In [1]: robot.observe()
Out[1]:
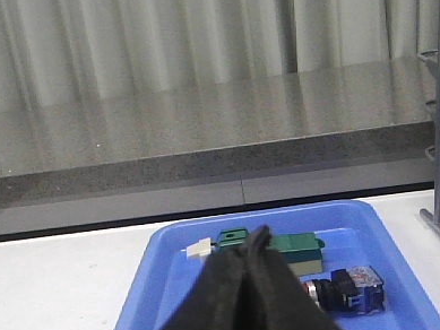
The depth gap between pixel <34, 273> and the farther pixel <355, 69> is 51.1 centimetres.
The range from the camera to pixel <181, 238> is 67.1 centimetres.
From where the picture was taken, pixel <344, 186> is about 75.5 centimetres away.
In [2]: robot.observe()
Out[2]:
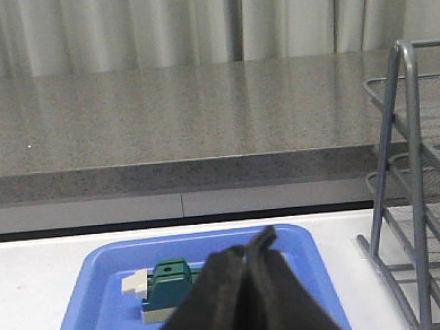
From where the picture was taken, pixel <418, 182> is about 43.9 centimetres away.
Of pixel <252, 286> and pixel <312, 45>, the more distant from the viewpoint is pixel <312, 45>.
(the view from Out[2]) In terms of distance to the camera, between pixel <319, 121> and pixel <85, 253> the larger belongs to pixel <319, 121>.
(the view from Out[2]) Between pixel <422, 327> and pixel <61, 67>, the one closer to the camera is pixel <422, 327>.
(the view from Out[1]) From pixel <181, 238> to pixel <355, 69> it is 69.5 centimetres.
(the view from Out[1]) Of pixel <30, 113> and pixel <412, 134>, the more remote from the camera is pixel <30, 113>.
